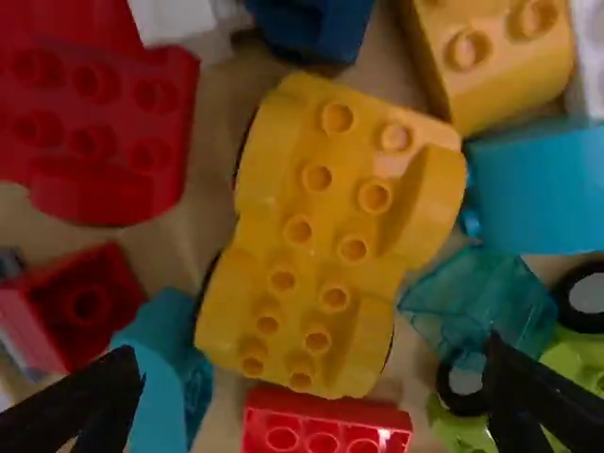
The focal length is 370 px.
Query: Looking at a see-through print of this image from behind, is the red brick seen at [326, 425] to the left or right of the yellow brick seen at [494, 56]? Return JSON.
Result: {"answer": "right"}
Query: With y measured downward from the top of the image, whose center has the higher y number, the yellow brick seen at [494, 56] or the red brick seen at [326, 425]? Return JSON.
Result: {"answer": "the red brick"}
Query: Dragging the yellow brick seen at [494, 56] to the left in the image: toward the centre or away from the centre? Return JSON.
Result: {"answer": "toward the centre"}
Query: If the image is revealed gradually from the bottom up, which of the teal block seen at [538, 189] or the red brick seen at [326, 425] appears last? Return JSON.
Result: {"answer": "the teal block"}
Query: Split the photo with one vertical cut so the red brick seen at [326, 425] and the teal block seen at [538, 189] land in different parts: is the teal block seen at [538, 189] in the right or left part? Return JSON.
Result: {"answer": "right"}
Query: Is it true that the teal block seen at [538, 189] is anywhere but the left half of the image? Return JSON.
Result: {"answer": "yes"}
